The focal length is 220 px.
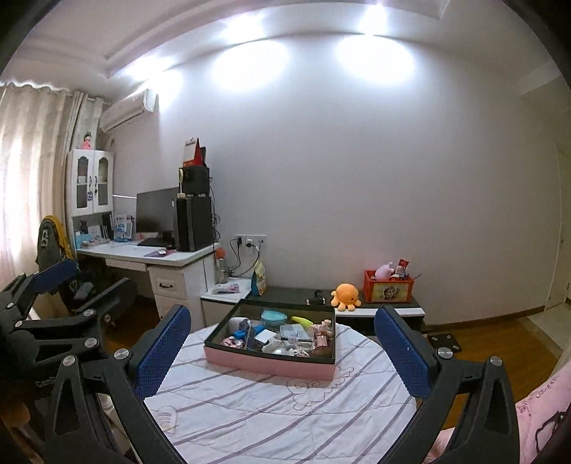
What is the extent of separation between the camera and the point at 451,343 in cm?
121.8

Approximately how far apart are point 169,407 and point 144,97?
7.689 feet

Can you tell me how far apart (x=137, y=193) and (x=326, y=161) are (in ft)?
5.292

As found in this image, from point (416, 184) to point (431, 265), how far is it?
0.618 meters

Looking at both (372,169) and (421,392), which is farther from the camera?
(372,169)

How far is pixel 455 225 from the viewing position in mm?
1294

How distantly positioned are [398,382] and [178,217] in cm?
144.0

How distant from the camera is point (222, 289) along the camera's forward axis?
1.445 m

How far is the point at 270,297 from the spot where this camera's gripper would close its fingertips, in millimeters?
1369

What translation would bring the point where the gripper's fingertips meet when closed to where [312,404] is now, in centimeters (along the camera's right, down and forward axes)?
(5.6, 24.7, 18.4)

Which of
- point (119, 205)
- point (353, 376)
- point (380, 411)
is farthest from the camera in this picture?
point (119, 205)

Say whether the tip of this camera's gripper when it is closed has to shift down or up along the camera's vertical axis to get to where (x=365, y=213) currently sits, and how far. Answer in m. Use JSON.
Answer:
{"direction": "up", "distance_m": 0.253}

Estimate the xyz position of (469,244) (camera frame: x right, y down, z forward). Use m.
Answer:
(1.514, -0.005, 1.283)

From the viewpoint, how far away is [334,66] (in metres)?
1.250

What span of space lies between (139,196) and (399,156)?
6.963 feet

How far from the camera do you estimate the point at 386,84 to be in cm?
120.0

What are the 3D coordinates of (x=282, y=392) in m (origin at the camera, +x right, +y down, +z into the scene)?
(0.003, 0.278, 0.347)

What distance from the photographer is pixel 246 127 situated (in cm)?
148.6

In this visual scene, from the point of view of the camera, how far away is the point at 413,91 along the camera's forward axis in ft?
3.808

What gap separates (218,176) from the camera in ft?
5.247

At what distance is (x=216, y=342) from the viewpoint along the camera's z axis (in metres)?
0.459

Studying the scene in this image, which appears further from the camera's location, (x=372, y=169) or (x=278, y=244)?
(x=278, y=244)

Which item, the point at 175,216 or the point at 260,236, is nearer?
the point at 175,216

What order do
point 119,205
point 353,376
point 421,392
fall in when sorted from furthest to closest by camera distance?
point 119,205 → point 353,376 → point 421,392

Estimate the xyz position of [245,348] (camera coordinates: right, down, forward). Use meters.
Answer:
(-0.078, 0.230, 0.449)

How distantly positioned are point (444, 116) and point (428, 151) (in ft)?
1.269

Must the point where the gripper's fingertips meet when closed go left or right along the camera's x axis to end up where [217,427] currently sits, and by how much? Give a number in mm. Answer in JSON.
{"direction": "left", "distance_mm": 104}
